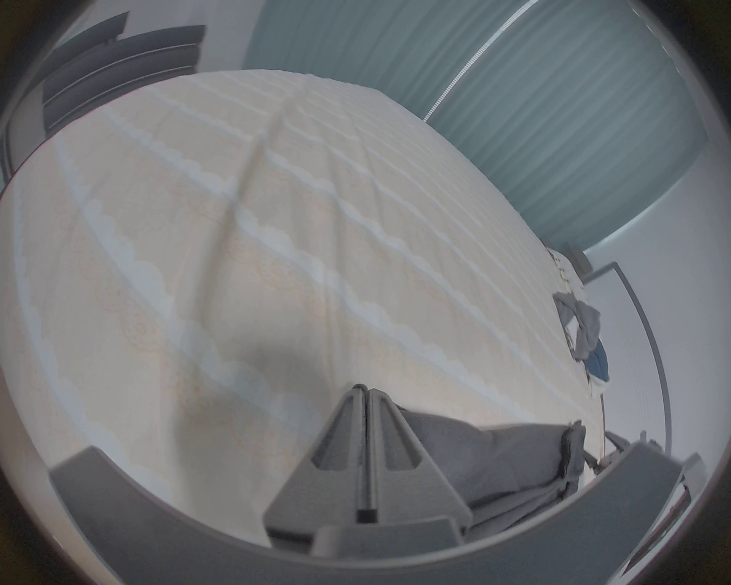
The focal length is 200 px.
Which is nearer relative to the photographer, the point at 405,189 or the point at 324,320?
the point at 324,320

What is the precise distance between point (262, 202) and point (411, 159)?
31.9 centimetres

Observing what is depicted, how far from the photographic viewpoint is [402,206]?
0.707ft

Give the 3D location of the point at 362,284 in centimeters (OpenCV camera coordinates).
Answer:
(-0.1, -0.6, 13.8)

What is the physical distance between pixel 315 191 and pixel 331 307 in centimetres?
10.5

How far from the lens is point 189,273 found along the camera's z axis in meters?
0.082

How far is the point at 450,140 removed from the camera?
107.3 cm

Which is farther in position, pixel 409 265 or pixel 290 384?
pixel 409 265

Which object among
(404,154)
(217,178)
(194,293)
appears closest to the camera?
(194,293)

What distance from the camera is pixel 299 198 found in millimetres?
143

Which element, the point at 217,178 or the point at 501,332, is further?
the point at 501,332

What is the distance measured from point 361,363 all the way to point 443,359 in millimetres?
73

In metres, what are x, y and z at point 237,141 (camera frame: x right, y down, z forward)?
(-0.120, -0.143, 0.138)

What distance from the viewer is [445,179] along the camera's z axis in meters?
0.370

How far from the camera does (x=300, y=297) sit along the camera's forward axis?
0.366ft

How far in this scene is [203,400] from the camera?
66 millimetres

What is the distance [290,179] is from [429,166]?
33.5 cm

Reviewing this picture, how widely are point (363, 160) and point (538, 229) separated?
71.34 inches

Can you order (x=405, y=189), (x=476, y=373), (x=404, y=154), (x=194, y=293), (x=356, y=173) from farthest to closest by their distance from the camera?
(x=404, y=154)
(x=405, y=189)
(x=356, y=173)
(x=476, y=373)
(x=194, y=293)

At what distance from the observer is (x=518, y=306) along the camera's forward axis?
0.905ft

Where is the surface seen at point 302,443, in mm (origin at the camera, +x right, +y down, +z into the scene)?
(-29, 72, 78)

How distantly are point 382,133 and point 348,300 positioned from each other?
0.392m

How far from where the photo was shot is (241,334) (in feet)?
0.286
